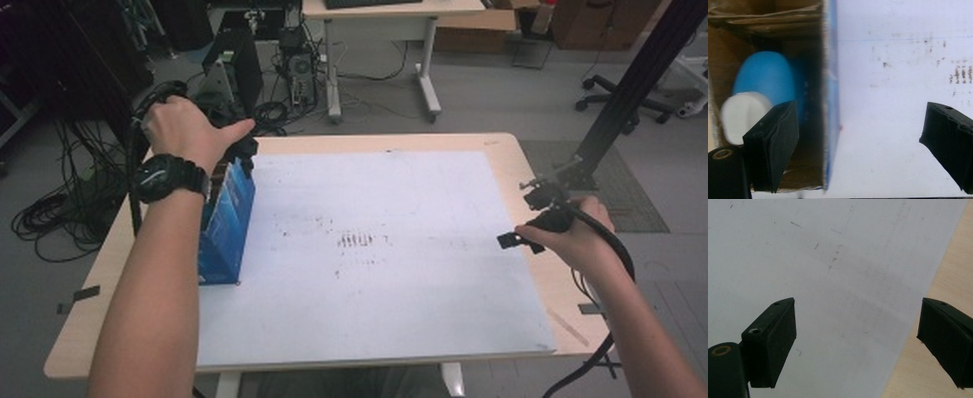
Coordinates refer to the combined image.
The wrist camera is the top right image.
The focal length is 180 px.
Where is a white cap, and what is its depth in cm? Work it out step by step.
Position in the image: (742, 113)
Opposite edges: (724, 133), (757, 93)
Span in pixels = √((757 − 724)² + (133 − 93)²) = 52 px
Physical span ≈ 3.2 cm
Depth = focal length × physical span / span in pixels = 180 × 3.2 / 52 = 11.1 cm
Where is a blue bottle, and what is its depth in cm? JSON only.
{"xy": [766, 76], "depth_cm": 14.6}
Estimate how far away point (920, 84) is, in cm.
30.9
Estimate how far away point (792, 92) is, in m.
0.159
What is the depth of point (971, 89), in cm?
30.9
